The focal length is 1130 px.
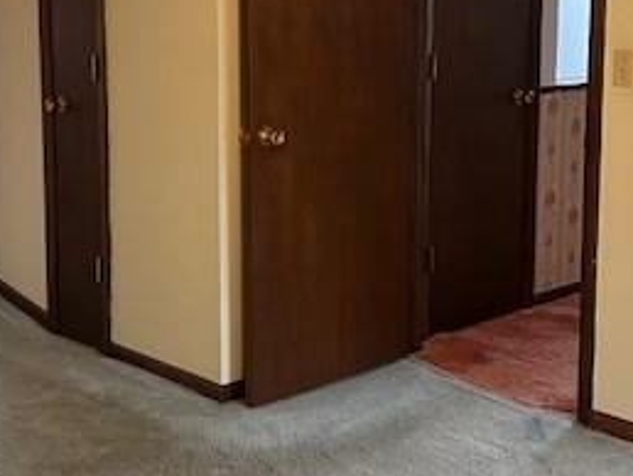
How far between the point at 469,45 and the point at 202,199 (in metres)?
1.29

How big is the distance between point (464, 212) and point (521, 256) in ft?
1.48

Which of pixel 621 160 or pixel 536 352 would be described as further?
pixel 536 352

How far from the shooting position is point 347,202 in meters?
3.82

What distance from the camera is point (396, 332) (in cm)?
411

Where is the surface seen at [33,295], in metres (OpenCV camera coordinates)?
(-1.15, 0.23, 4.59)

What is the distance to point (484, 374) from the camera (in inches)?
160

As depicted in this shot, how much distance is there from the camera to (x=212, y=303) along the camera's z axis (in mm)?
3710

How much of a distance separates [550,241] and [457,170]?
2.46 feet

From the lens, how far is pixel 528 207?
4.70 meters

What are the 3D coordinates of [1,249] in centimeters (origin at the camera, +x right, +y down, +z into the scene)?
(-135, 5, 480)

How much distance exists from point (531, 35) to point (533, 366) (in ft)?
4.41

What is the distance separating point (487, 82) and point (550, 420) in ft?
4.54

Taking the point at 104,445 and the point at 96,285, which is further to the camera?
the point at 96,285

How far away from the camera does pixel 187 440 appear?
3441 millimetres

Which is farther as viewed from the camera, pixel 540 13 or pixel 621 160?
pixel 540 13

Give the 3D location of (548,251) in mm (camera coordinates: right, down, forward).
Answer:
(980, 50, 4884)

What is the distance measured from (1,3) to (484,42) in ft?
6.39

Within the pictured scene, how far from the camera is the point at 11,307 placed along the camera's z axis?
4692mm

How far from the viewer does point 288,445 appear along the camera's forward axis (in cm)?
344

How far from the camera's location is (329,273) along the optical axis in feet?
12.5
